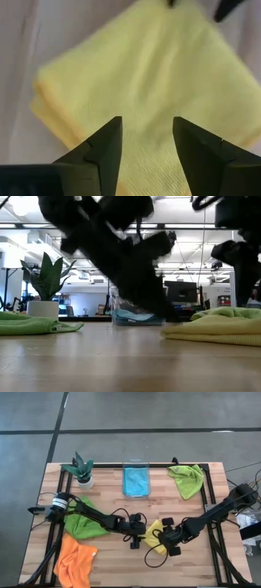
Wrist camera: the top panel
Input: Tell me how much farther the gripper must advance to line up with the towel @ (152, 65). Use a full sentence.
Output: The gripper's remaining advance to be level with the towel @ (152, 65) is 5.6 cm.
